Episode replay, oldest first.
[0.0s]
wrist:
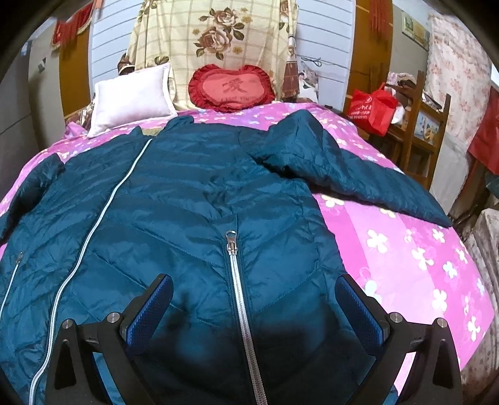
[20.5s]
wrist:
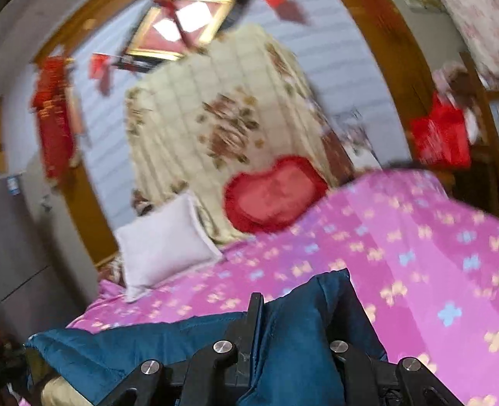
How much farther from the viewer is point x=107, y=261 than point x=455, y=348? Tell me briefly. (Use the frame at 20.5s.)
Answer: Approximately 124.4 centimeters.
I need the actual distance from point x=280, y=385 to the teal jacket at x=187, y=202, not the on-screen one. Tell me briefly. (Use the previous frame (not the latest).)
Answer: Around 20.6 centimeters.
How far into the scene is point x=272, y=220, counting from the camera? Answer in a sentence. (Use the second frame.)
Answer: Point x=272, y=220 sits about 98.8 centimeters away.
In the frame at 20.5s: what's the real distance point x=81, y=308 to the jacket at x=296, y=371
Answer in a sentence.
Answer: The distance is about 205.3 centimeters.
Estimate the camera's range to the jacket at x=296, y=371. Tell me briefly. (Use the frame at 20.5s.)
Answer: Estimated at 6.6 centimeters.
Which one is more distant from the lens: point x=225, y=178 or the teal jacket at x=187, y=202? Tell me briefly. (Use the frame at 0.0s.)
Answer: Point x=225, y=178.
